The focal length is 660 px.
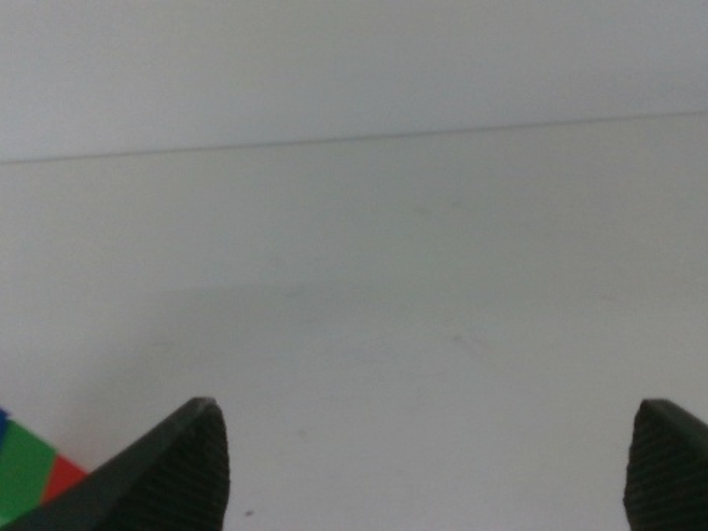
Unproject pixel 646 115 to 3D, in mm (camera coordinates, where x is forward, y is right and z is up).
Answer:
(595, 265, 135)

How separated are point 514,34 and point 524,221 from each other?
15.1cm

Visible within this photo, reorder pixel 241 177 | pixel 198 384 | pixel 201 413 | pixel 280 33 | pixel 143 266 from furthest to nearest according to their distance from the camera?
pixel 241 177, pixel 143 266, pixel 280 33, pixel 198 384, pixel 201 413

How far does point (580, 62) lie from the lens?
553 mm

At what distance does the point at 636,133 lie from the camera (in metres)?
0.585

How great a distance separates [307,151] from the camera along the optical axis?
0.644m

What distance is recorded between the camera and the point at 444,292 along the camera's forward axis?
524 mm

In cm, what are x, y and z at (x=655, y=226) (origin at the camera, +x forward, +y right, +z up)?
(52.6, 24.2, 3.1)

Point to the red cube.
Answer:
(65, 477)

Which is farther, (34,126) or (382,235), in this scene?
(34,126)

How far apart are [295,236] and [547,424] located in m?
0.264

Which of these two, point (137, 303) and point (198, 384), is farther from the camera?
point (137, 303)

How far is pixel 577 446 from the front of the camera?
1.433 feet

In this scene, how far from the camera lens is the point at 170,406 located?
50.6 centimetres

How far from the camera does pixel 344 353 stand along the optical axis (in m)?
0.507

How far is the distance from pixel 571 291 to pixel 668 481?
0.421 m

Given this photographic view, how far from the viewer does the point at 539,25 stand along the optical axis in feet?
1.732

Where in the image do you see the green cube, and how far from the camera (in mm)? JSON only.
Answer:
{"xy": [12, 471], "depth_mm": 394}

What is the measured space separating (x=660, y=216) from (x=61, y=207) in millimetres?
542
